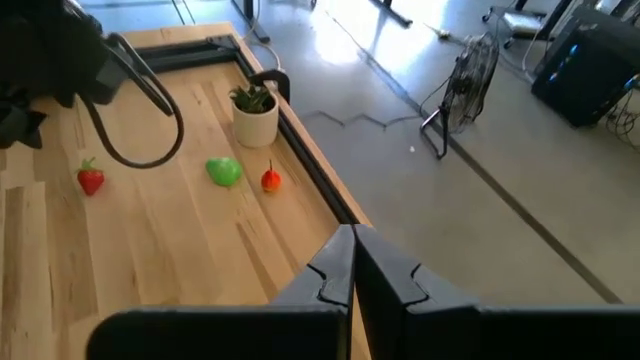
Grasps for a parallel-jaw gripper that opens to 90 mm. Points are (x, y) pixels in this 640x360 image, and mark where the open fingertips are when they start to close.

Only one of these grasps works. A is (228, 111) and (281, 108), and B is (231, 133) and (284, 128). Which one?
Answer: A

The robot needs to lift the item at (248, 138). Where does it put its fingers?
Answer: [[227, 109], [282, 110]]

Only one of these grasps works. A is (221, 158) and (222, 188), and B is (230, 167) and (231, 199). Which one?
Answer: A

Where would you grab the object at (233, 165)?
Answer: [[200, 169], [246, 170]]

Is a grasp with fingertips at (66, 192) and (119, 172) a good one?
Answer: Yes

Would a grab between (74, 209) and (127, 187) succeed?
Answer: No

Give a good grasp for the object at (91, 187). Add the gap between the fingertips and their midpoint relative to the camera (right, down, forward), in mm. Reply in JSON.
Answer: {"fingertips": [[73, 189], [111, 172]], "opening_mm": 53, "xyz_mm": [-342, -1, 469]}

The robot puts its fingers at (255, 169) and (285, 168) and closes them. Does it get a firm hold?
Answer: No

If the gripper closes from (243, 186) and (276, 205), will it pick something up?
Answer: No

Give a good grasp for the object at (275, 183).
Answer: [[255, 184], [286, 185]]

